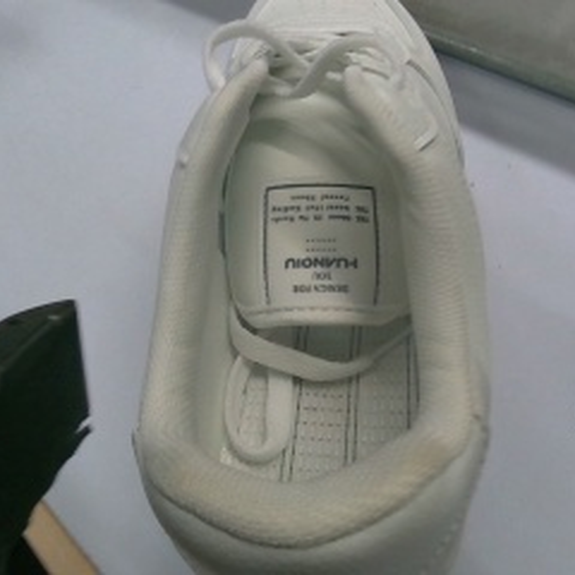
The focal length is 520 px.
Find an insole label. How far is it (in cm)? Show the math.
Pixel: (319, 224)
Edge pixels: (321, 185), (321, 305)
Apparent span = 305 − 185 = 120 px
True span ≈ 3.7 cm
Depth = focal length × true span / apparent span = 520 × 3.7 / 120 = 16.0 cm
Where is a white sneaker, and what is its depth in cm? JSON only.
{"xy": [331, 291], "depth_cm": 15.4}
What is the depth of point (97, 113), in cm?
30.1
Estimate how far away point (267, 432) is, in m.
0.16
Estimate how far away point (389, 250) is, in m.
0.15
